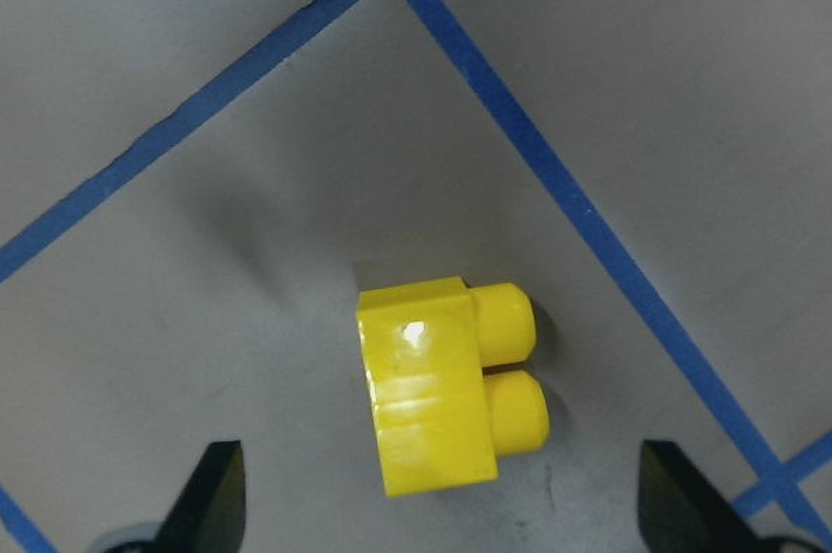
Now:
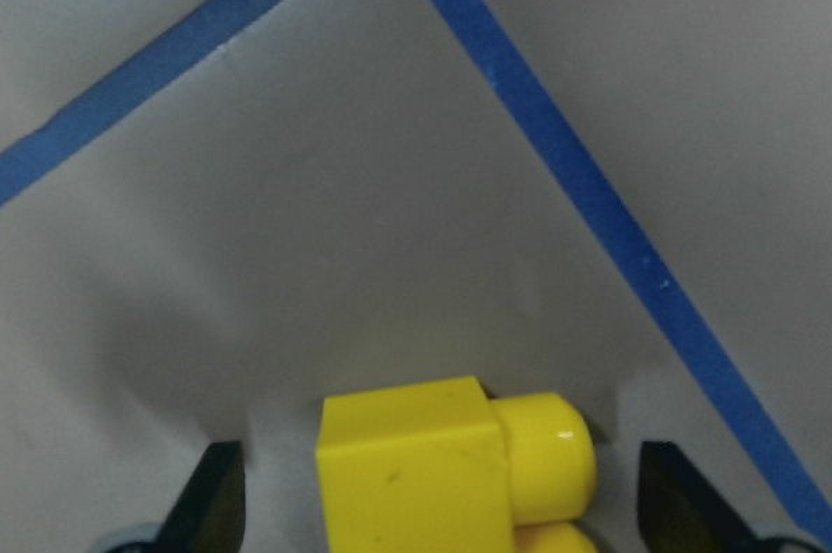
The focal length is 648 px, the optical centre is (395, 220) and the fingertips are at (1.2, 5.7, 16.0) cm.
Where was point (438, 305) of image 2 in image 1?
[434, 228]
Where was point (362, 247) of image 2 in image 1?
[383, 190]
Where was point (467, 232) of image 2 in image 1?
[452, 178]
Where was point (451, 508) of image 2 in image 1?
[440, 348]
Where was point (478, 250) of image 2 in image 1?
[460, 190]
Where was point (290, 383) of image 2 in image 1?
[339, 280]
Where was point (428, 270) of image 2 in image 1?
[427, 204]
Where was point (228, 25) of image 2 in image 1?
[290, 45]
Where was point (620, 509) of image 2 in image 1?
[565, 370]
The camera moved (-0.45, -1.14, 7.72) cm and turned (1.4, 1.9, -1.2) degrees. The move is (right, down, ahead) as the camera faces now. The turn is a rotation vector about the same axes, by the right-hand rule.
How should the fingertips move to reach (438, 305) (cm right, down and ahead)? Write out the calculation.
Match in image 1: (434, 228)
Lens distortion: small
Corrected for the turn = (434, 228) rotated by (-1.4, -1.9, 1.2) degrees = (412, 244)
Parallax in y = 244 - 305 = -61 px
Pixels from centre = 244 - 220 = 24 px
Depth = (focal length × move down - pixels from centre × move ahead) / parallax = (648 × (-1.14) - 24 × 7.72) / (-61) = (-738.72 - 185.28) / (-61) = -924 / (-61) = 15.1 cm
Right of the camera = (x - centre x) × depth / focal length = (438 - 395) × 15.1 / 648 = 1.0 cm
Down from the camera = (y - centre y) × depth / focal length = (305 - 220) × 15.1 / 648 = 2.0 cm
Offset = (right, down, depth) - fingertips = (1.0, 2.0, 15.1) - (1.2, 5.7, 16.0) = (-0.2, -3.7, -0.9) cm
Is that point where the fingertips would close? no
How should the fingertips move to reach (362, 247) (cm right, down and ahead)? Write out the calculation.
Match in image 1: (383, 190)
Lens distortion: small
Corrected for the turn = (383, 190) rotated by (-1.4, -1.9, 1.2) degrees = (362, 205)
Parallax in y = 205 - 247 = -42 px
Pixels from centre = 205 - 220 = -15 px
Depth = (focal length × move down - pixels from centre × move ahead) / parallax = (648 × (-1.14) - (-15) × 7.72) / (-42) = (-738.72 - (-115.8)) / (-42) = -622.92 / (-42) = 14.8 cm
Right of the camera = (x - centre x) × depth / focal length = (362 - 395) × 14.8 / 648 = -0.8 cm
Down from the camera = (y - centre y) × depth / focal length = (247 - 220) × 14.8 / 648 = 0.6 cm
Offset = (right, down, depth) - fingertips = (-0.8, 0.6, 14.8) - (1.2, 5.7, 16.0) = (-2.0, -5.1, -1.2) cm
Is that point where the fingertips would close? no
